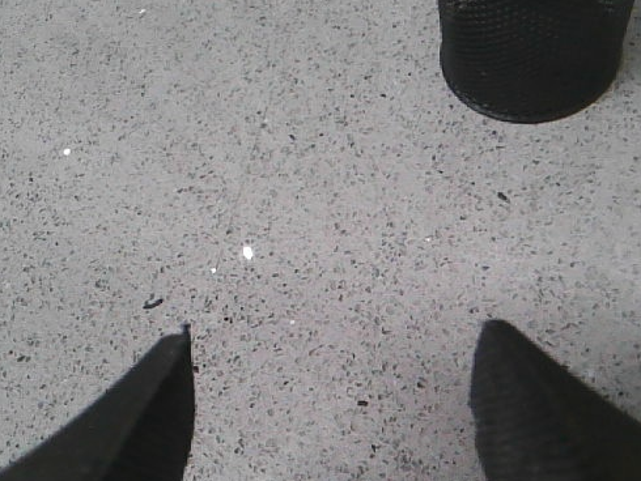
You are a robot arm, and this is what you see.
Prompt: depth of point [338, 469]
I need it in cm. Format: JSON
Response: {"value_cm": 25.1}

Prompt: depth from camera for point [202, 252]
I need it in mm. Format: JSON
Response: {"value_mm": 301}

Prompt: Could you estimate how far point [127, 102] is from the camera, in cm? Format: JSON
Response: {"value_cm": 34.7}

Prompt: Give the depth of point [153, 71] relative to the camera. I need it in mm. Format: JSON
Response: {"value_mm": 351}

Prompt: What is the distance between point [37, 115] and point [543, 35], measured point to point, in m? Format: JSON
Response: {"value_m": 0.270}

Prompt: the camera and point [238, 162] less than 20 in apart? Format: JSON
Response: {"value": true}

